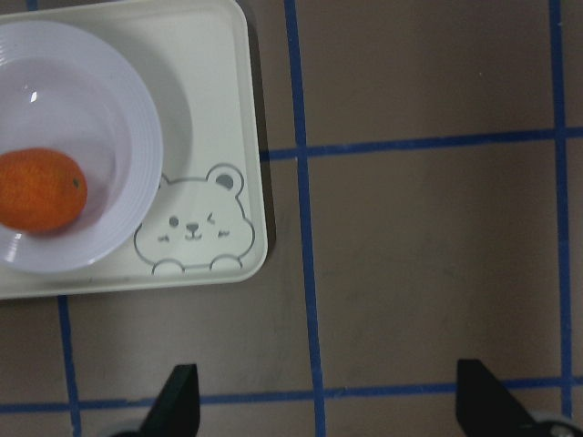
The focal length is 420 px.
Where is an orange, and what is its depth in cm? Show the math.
Pixel: (43, 184)
Endpoints: (43, 148), (43, 231)
Span in the image = 231 - 148 = 83 px
True span ≈ 7.2 cm
Distance = focal length * true span / span in the image = 420 * 7.2 / 83 = 36.4 cm
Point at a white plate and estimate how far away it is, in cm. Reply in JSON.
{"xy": [74, 99], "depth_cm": 39.1}
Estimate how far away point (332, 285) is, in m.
0.402
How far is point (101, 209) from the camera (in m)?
0.402
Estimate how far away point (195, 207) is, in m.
0.400
